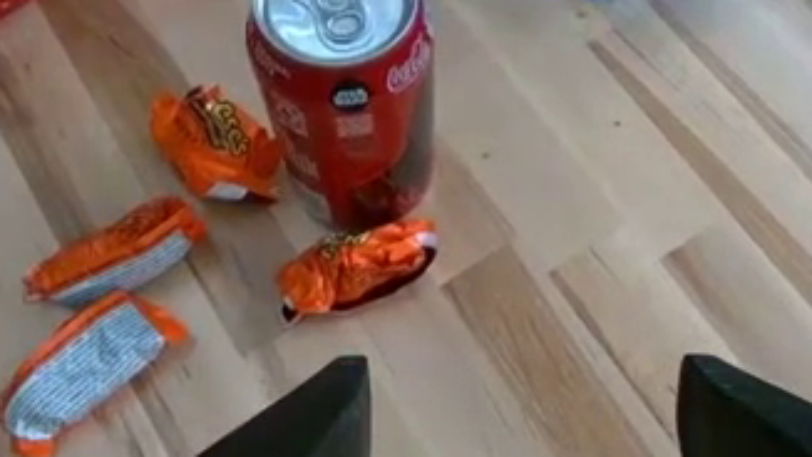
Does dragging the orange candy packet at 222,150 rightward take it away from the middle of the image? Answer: No
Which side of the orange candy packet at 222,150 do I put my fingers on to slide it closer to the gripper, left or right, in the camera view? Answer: Left
